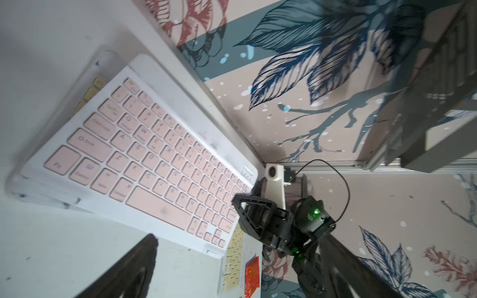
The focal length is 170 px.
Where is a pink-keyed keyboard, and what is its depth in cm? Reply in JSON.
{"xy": [130, 153], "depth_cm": 17.5}
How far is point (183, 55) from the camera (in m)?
0.319
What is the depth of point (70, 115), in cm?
14.5
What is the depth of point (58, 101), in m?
0.139
